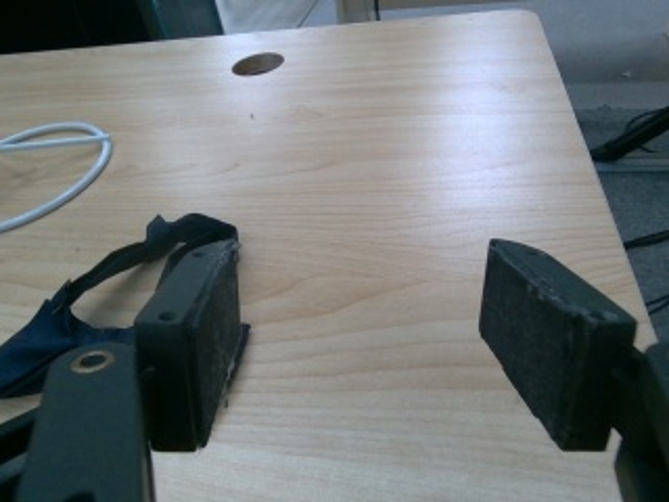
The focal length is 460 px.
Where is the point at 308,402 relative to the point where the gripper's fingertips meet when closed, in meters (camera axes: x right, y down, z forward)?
(-0.017, 0.051, 0.064)

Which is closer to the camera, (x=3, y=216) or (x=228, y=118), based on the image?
(x=3, y=216)

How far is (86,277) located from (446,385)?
6.73 inches

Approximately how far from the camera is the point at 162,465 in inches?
6.53

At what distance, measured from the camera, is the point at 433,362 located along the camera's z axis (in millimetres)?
182

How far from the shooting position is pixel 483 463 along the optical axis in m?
0.15

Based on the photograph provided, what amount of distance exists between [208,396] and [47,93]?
0.48 meters

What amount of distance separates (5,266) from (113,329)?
0.11 m

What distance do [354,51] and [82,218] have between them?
0.27m

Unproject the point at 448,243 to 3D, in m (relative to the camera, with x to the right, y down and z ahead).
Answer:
(0.056, -0.004, 0.227)

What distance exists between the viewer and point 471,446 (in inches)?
6.23

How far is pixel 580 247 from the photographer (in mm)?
214

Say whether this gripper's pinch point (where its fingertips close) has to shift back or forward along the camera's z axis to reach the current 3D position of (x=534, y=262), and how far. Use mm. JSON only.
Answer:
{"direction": "back", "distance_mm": 22}

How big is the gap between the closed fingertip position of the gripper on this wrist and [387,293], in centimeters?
9.9

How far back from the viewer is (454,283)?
20.9 cm

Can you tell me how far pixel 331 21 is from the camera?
7.824 feet

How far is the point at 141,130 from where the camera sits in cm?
35.7

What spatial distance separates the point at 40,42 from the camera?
130.8 cm

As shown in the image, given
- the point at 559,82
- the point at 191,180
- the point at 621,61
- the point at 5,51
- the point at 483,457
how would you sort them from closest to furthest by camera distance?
the point at 483,457 < the point at 191,180 < the point at 559,82 < the point at 5,51 < the point at 621,61

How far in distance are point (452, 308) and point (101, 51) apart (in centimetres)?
50.7

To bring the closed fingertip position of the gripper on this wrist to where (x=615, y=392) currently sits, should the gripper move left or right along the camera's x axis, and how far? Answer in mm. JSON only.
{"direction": "right", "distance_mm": 37}

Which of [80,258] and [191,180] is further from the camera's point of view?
[191,180]

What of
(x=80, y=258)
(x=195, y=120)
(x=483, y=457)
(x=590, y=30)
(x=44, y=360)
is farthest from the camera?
(x=590, y=30)

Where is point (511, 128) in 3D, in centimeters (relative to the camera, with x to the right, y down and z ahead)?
(11.2, -7.8, 28.9)

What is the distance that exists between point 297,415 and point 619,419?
0.12 metres

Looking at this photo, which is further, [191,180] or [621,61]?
[621,61]

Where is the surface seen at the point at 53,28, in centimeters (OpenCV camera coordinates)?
(-81.8, -64.8, 129.1)
